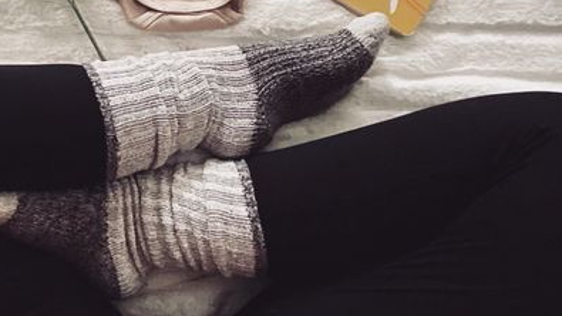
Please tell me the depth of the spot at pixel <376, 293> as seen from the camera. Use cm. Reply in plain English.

101.1 centimetres or so.

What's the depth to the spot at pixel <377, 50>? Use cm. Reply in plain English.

The depth is 116.8 centimetres.

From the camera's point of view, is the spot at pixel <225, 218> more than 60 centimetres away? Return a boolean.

true

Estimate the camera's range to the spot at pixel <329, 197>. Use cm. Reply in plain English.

About 103.9 centimetres.

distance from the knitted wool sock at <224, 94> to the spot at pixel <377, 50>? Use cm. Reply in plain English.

My estimate is 17.0 centimetres.

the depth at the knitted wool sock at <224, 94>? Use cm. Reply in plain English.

The camera is 109.4 centimetres from the knitted wool sock at <224, 94>.

